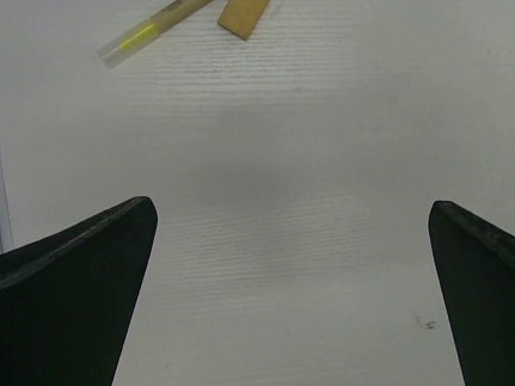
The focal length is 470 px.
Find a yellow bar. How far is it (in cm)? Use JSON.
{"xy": [181, 10], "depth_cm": 29.7}
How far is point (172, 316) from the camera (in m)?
0.33
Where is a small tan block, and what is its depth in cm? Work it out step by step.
Position in the image: (244, 11)
Endpoints: (229, 0), (260, 18)
Size in pixels = sqrt((260 - 229)^2 + (18 - 0)^2) = 36 px
Actual size: about 2.3 cm
Distance from the camera = focal length * actual size / size in pixels = 470 * 2.3 / 36 = 30.0 cm
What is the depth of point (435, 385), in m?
0.36
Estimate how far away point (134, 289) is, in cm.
13.5
